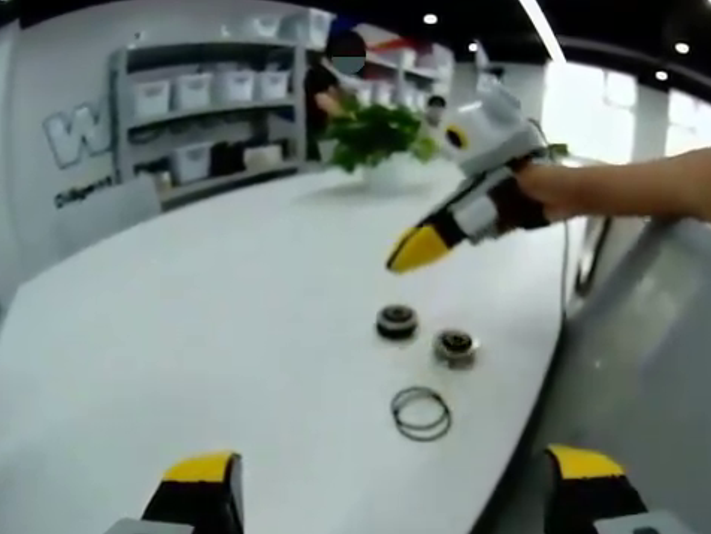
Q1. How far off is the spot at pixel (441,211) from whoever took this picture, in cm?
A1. approximately 28.4 cm

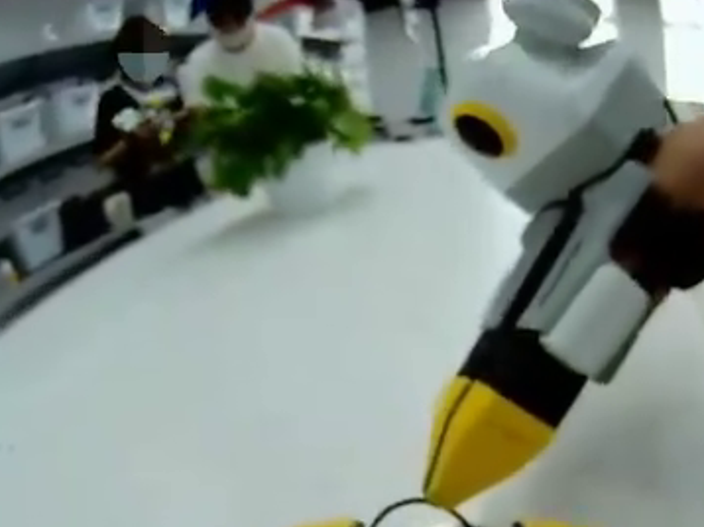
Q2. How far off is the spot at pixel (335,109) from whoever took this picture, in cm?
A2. approximately 70.1 cm

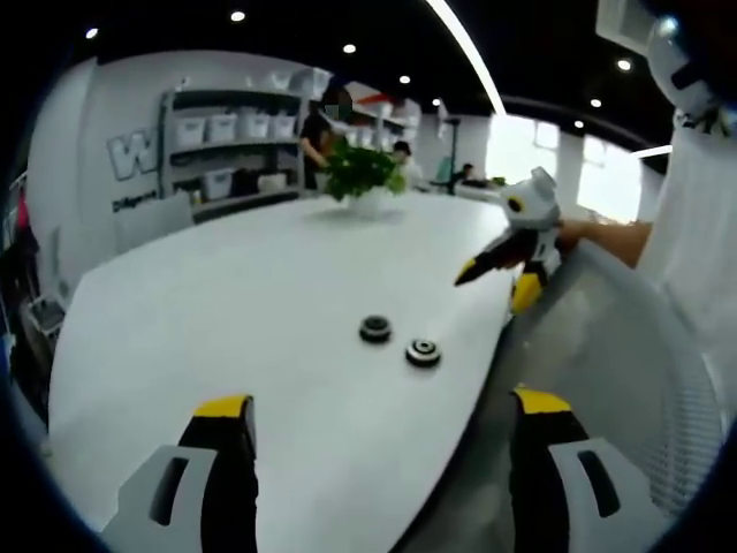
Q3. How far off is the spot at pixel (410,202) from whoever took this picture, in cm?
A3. approximately 135.4 cm

